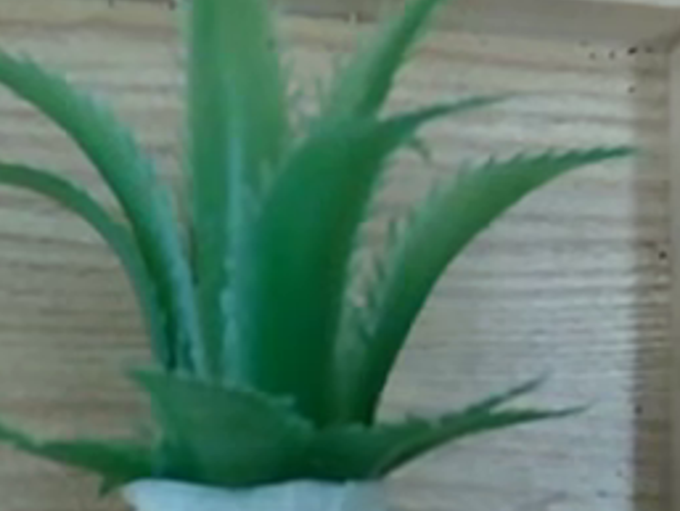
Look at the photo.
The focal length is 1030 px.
[INFO] proximity winner the spot at <62, 9> vs the spot at <175, 250>: the spot at <175, 250>
[INFO] proximity winner the spot at <324, 509> vs the spot at <646, 361>: the spot at <324, 509>
[INFO] the spot at <234, 48> depth estimate: 105mm
[INFO] 3D distance between the spot at <175, 250> and the spot at <234, 48>: 23mm
[INFO] the spot at <255, 27> observed depth: 105mm
